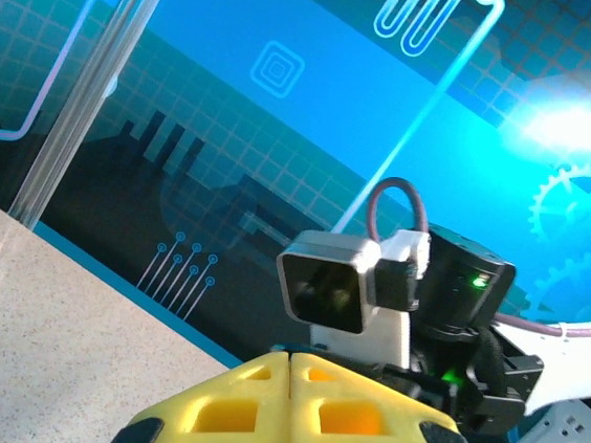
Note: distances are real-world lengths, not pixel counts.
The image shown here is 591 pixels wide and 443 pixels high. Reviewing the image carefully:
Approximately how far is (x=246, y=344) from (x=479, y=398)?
0.56 metres

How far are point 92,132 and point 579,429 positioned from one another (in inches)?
32.51

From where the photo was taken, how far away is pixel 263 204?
0.73 m

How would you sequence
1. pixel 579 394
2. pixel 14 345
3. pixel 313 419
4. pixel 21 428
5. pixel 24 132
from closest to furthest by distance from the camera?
pixel 313 419
pixel 579 394
pixel 21 428
pixel 14 345
pixel 24 132

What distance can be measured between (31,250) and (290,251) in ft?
2.10

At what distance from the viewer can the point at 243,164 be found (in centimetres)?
72.3

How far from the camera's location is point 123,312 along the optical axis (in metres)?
0.67

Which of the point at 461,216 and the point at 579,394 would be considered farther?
the point at 461,216

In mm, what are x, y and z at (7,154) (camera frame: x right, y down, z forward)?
(-467, -109, 645)

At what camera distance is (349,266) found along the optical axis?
17.6 cm

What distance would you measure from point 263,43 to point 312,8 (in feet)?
0.32

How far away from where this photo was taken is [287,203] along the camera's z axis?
0.73m

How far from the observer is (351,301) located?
0.600ft

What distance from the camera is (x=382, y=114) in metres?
0.69

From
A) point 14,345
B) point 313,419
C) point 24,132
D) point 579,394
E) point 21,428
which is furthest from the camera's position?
point 24,132

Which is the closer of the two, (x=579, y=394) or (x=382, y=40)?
(x=579, y=394)

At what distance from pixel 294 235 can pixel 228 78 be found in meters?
0.30

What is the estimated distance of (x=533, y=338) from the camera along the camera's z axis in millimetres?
333

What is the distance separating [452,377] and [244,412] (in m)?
0.24

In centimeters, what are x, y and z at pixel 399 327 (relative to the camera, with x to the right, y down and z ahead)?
(4.8, 4.9, 18.9)

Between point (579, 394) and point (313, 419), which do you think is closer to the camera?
point (313, 419)

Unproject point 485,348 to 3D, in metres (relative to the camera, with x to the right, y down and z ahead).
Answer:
(0.123, 0.082, 0.265)

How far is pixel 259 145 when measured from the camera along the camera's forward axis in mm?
716
